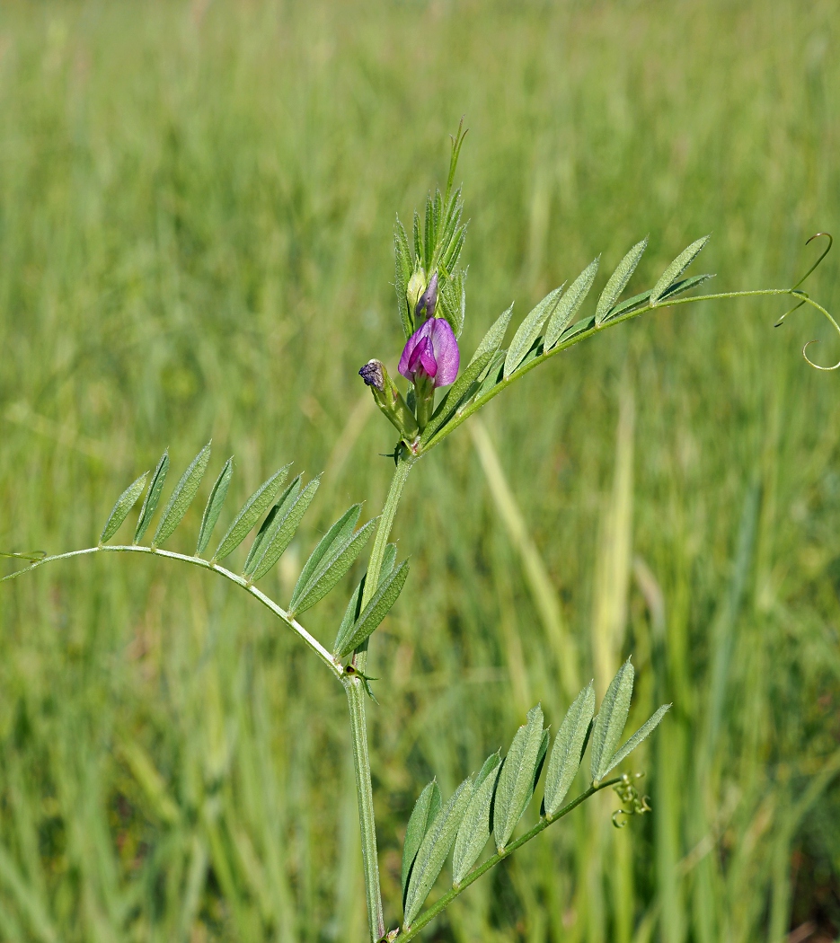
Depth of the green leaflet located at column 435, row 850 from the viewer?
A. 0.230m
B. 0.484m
A
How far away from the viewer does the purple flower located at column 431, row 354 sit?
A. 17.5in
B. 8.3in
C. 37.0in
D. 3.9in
B
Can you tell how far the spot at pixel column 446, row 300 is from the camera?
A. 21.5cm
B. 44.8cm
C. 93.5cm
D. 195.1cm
A
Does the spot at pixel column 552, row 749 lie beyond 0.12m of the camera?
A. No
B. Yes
B
